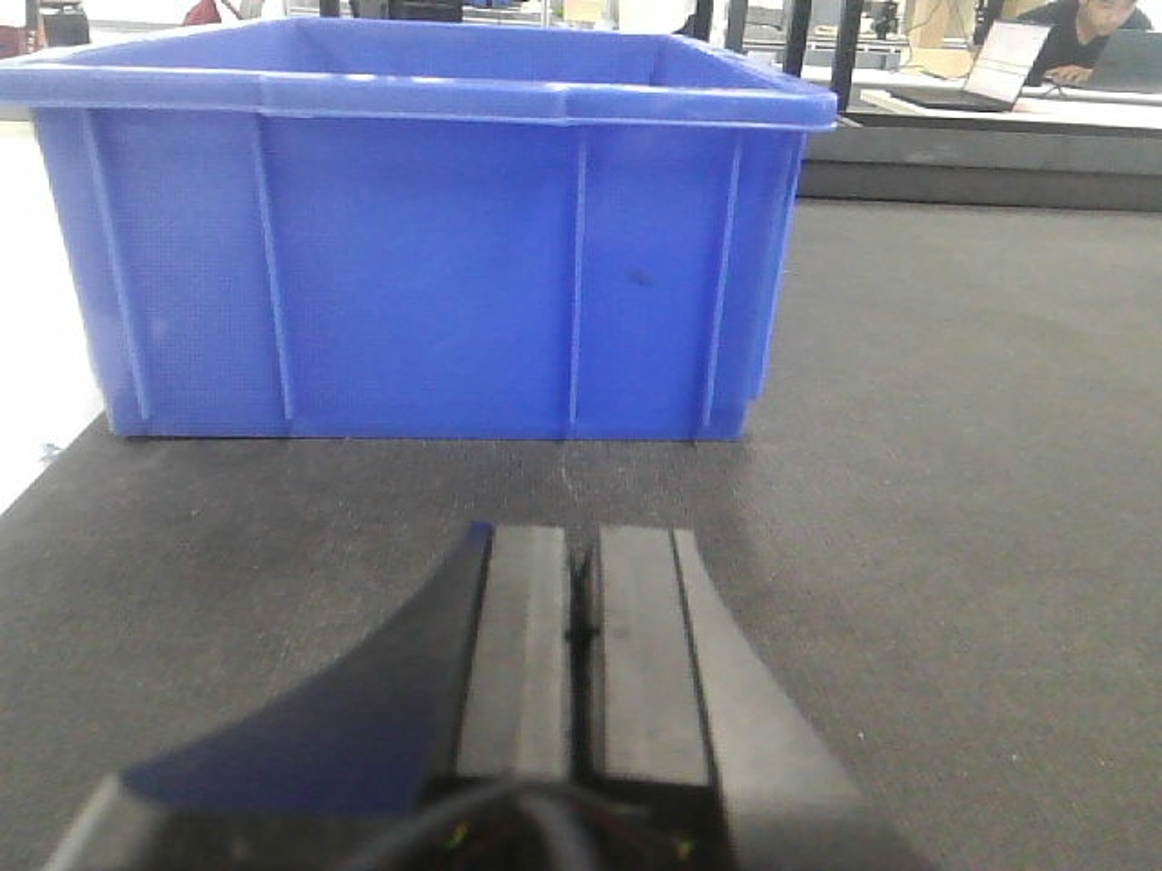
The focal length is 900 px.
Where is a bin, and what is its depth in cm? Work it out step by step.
Pixel: (436, 254)
Endpoints: (61, 224), (789, 229)
Apparent size = √((789 - 61)² + (229 - 224)²) = 728 px
Actual size ≈ 31.5 cm
Distance = focal length · actual size / apparent size = 900 · 31.5 / 728 = 38.9 cm
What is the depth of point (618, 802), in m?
0.071
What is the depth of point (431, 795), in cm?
6.2
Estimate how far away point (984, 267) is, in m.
0.781
